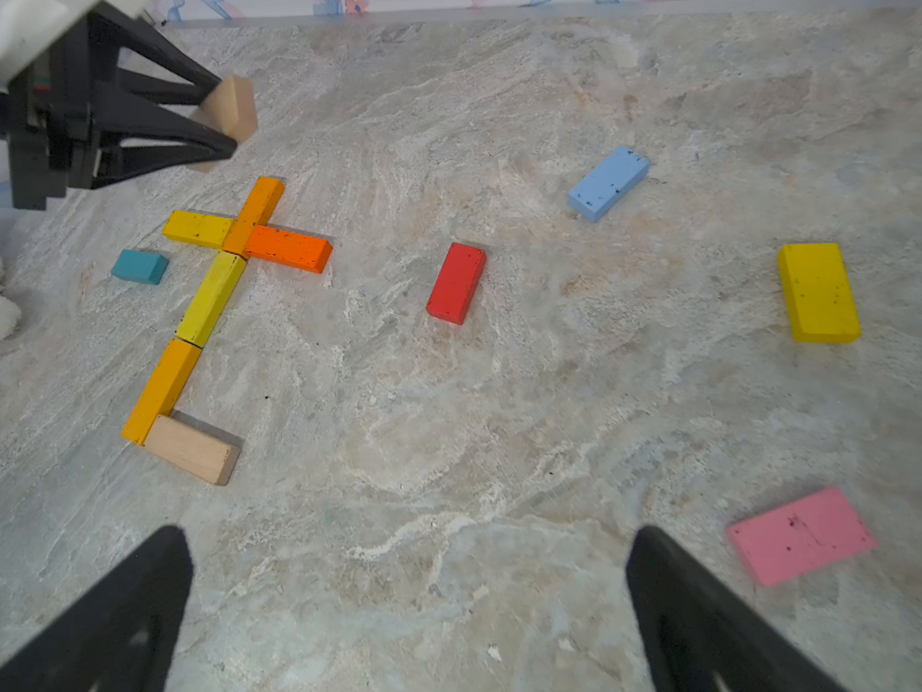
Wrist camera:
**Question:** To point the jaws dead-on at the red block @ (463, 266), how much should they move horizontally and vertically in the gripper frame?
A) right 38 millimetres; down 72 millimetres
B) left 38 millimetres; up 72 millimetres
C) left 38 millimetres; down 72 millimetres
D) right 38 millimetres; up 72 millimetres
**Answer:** A) right 38 millimetres; down 72 millimetres

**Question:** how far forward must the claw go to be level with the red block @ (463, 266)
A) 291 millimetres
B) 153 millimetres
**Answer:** A) 291 millimetres

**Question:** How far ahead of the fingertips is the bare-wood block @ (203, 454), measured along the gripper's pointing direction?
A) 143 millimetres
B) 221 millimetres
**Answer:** B) 221 millimetres

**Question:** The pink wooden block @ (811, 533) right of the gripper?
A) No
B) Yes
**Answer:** B) Yes

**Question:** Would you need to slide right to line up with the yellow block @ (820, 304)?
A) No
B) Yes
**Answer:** B) Yes

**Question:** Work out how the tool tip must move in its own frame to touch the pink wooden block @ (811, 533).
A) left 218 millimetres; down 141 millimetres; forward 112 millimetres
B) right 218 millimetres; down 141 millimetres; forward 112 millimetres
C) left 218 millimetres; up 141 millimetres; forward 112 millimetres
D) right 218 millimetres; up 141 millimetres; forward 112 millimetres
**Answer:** B) right 218 millimetres; down 141 millimetres; forward 112 millimetres

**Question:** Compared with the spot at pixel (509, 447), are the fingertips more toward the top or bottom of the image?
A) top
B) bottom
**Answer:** B) bottom

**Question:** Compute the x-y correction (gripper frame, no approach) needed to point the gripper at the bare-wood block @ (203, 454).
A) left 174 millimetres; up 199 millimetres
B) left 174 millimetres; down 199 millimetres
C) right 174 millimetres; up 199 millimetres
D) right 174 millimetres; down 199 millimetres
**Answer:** B) left 174 millimetres; down 199 millimetres

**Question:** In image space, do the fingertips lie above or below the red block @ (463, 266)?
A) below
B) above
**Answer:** A) below

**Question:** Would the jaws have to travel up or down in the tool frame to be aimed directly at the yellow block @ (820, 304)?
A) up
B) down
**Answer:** B) down

